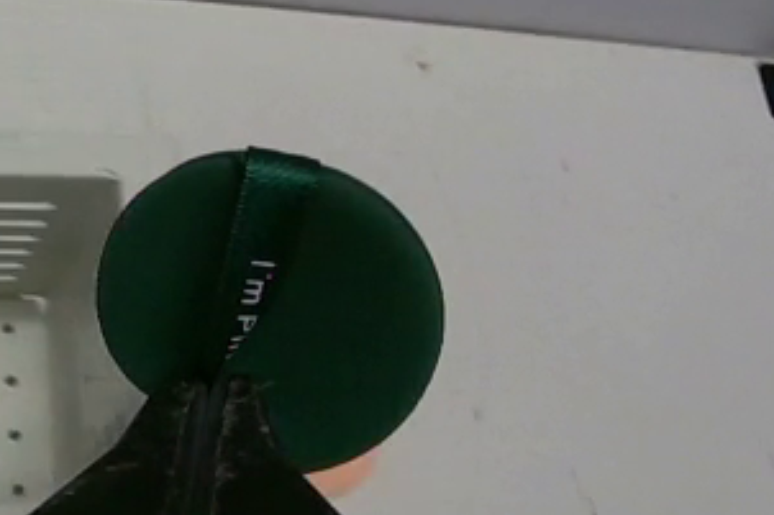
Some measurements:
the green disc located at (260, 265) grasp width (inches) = 1.2
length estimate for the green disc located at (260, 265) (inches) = 1.9
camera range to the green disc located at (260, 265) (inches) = 5.3
